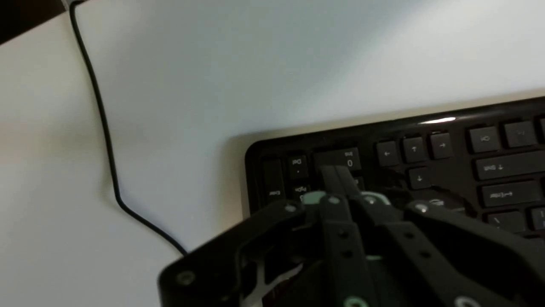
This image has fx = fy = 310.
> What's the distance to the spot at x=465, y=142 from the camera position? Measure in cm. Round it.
22 centimeters
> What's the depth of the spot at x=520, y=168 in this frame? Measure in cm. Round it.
21 centimeters
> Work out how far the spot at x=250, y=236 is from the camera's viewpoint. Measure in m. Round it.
0.10 meters
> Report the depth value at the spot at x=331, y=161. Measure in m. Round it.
0.23 meters
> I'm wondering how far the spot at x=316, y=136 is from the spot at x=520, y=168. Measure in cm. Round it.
14 centimeters
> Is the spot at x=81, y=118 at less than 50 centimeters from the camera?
yes
